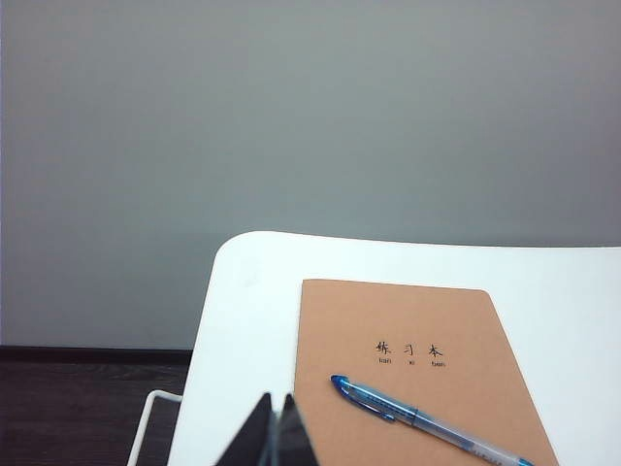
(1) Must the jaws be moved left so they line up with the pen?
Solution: no
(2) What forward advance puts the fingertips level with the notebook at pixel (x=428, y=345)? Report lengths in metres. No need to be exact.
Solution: 0.21 meters
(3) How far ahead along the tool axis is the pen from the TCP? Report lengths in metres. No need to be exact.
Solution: 0.15 meters
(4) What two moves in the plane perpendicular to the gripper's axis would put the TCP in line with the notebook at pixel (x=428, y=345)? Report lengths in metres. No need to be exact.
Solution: right 0.10 meters; down 0.18 meters
